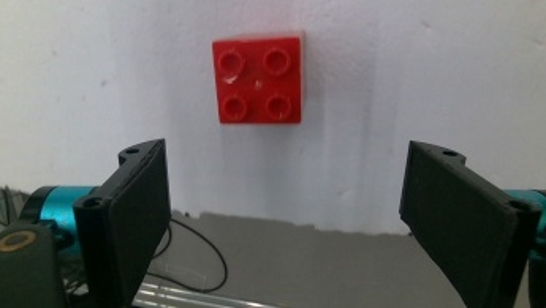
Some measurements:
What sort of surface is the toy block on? A plain white surface
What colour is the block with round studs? The block is red.
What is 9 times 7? 63
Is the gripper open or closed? It is open
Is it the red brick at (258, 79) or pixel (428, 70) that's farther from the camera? Pixel (428, 70)
